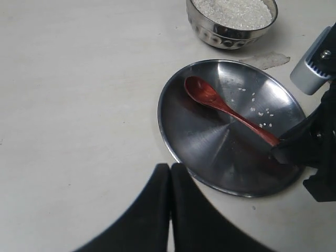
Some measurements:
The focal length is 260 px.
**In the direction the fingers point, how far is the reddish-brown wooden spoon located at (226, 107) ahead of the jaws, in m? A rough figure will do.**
0.23 m.

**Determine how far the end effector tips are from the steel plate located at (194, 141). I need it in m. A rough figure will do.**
0.21 m.

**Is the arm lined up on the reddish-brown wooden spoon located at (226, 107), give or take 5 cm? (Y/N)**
N

